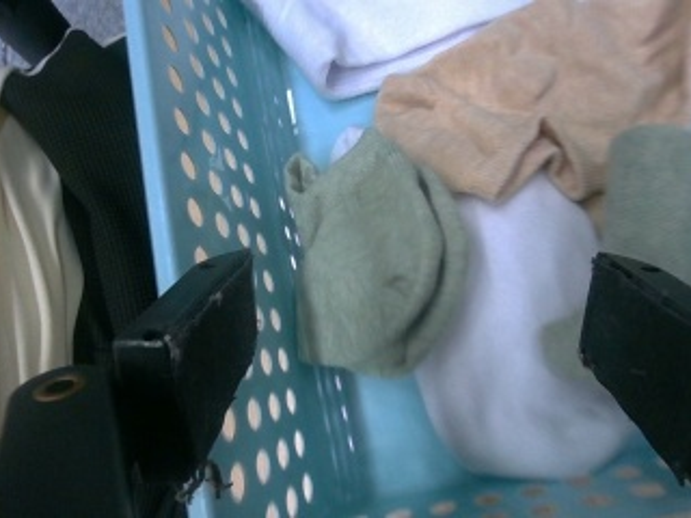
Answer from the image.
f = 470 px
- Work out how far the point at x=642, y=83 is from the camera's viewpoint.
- Around 7 inches
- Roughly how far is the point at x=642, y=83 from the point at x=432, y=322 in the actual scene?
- Around 5 inches
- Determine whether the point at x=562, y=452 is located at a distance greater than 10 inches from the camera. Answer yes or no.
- No
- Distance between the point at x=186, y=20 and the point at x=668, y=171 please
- Around 7 inches
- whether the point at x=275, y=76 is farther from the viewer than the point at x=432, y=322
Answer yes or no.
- Yes
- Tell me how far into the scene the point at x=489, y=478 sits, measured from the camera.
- Around 6 inches
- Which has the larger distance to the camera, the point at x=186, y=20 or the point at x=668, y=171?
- The point at x=186, y=20
